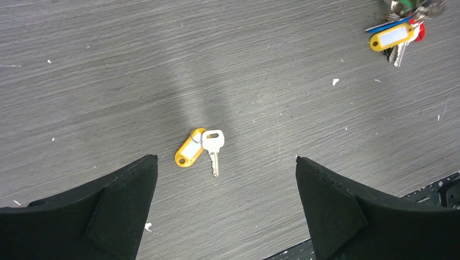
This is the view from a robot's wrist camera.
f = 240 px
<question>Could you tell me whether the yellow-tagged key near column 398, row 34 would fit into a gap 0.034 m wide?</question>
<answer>yes</answer>
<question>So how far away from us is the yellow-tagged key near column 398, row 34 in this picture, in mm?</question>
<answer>I'd estimate 282 mm.</answer>
